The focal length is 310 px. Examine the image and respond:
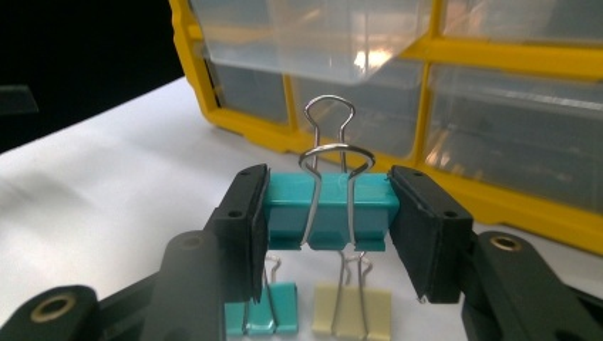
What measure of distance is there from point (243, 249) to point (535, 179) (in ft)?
0.680

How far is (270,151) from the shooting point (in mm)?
327

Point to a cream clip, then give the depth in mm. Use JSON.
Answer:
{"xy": [353, 304], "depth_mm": 168}

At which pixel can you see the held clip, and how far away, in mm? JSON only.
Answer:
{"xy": [327, 210], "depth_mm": 88}

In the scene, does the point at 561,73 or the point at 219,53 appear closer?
the point at 561,73

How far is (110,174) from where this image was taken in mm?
329

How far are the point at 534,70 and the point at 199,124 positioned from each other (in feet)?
1.139

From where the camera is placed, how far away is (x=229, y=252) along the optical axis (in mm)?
71

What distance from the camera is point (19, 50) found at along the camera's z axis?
0.815m

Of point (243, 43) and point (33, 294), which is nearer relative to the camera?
point (243, 43)

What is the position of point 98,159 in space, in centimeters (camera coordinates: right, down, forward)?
(-23.4, -1.2, 35.6)

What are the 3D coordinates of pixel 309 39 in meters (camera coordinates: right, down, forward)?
(0.004, -0.064, 0.151)

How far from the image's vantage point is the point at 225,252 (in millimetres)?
71

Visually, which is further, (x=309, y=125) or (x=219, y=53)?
(x=309, y=125)

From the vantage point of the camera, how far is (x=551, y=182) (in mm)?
192

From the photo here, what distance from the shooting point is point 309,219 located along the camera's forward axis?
88mm

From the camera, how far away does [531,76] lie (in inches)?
6.33

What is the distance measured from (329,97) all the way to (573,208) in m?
0.168

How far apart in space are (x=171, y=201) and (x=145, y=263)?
6.8 centimetres
